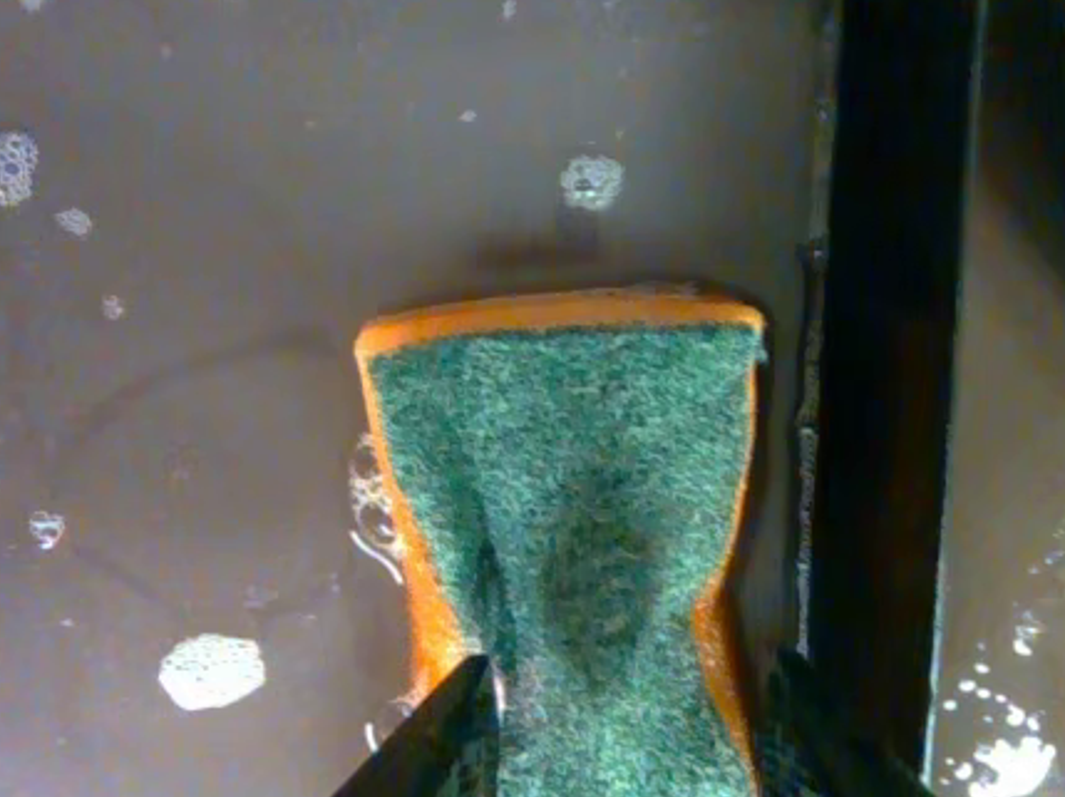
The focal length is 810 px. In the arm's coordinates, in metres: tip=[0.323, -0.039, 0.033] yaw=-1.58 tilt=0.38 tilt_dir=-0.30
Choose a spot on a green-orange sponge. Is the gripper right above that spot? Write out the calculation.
Green-orange sponge: pixel (579, 495)
Where the gripper would land: (613, 625)
Error right in the image ≈ -0.004 m
Error up in the image ≈ 0.020 m
Image right, in the arm's axes = (cos(yaw), sin(yaw)) = (cos(-1.58), sin(-1.58)) = (-0.009, -1.000)
Image up, in the arm's axes = (-sin(yaw), cos(yaw)) = (1.000, -0.009)
Move = error right · image right + error up · image up = -0.004 · (-0.009, -1.000) + 0.020 · (1.000, -0.009) = (0.020, 0.004) m
Target = tip + move = (0.323, -0.039) + (0.020, 0.004) = (0.343, -0.035) m
Length of the move = √(0.020² + 0.004²) = 0.02040 m
Lined up (within 0.02 m)? 0.02040 ≥ 0.02, so no
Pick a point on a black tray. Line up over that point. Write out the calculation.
Black tray: pixel (65, 485)
Where the gripper would land: (613, 625)
Error right in the image ≈ -0.081 m
Error up in the image ≈ 0.020 m
Image right, in the arm's axes = (cos(yaw), sin(yaw)) = (cos(-1.58), sin(-1.58)) = (-0.009, -1.000)
Image up, in the arm's axes = (-sin(yaw), cos(yaw)) = (1.000, -0.009)
Move = error right · image right + error up · image up = -0.081 · (-0.009, -1.000) + 0.020 · (1.000, -0.009) = (0.021, 0.081) m
Target = tip + move = (0.323, -0.039) + (0.021, 0.081) = (0.344, 0.042) m
Length of the move = √(0.021² + 0.081²) = 0.084 m
Lined up already (within 0.02 m)? 0.084 ≥ 0.02, so no
